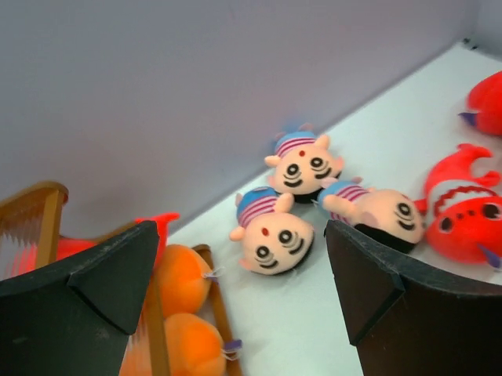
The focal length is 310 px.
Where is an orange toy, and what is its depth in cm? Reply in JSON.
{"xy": [185, 276], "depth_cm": 47.4}
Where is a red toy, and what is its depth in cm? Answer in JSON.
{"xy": [463, 209], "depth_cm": 40.1}
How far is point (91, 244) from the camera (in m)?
0.41
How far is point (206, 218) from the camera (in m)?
0.66
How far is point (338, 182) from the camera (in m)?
0.52
